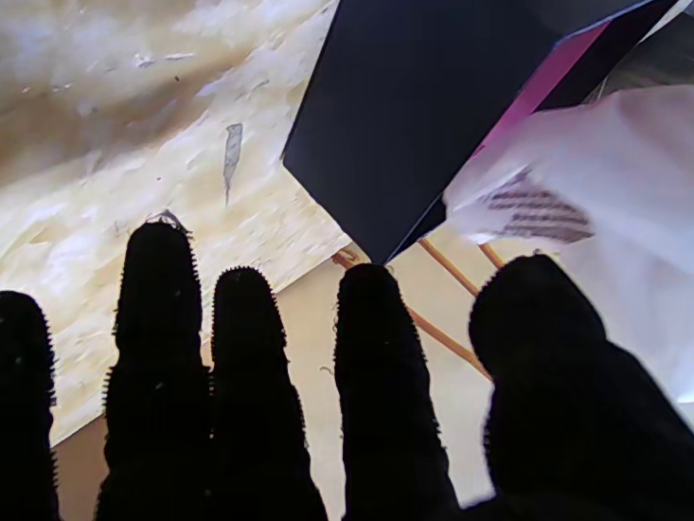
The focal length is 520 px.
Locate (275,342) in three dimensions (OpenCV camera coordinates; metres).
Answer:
(-0.016, 0.017, 0.109)

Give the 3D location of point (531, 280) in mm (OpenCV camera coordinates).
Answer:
(29, 3, 86)

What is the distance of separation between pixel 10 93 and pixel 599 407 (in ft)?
0.474

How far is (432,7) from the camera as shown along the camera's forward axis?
16.8 centimetres

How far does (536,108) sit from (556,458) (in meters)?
0.260

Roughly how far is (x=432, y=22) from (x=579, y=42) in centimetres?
11.9

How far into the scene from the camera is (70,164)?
159 mm

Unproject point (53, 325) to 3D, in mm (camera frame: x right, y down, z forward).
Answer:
(-141, 31, 236)

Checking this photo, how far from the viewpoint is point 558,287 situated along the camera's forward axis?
0.085 meters

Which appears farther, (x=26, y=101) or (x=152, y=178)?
(x=152, y=178)

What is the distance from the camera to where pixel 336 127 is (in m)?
0.226

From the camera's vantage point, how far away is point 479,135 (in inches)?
6.97

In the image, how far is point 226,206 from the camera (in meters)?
0.266

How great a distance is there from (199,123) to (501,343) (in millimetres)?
151

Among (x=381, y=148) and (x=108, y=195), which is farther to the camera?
(x=381, y=148)

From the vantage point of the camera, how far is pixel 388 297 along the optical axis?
0.122 metres

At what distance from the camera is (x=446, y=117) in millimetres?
183

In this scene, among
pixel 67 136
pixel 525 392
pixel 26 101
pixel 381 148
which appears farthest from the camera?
pixel 381 148

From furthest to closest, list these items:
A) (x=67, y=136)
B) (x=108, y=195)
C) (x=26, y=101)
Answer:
(x=108, y=195) → (x=67, y=136) → (x=26, y=101)

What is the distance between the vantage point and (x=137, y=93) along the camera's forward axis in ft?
0.515

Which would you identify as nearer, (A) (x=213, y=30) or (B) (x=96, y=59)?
(B) (x=96, y=59)

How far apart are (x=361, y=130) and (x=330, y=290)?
315 mm

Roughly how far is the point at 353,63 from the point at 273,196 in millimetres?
113
